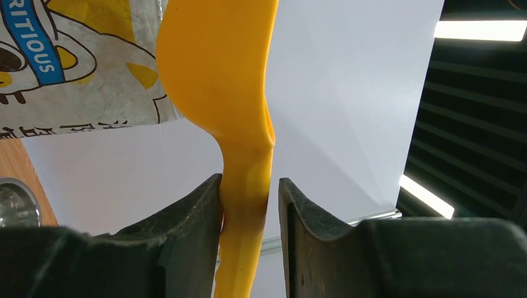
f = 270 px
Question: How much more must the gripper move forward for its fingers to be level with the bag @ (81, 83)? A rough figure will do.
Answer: Approximately 8 centimetres

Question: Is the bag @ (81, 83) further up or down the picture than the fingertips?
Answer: Up

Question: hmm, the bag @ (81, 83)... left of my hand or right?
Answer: Left

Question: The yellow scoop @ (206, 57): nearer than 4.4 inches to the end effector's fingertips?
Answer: Yep

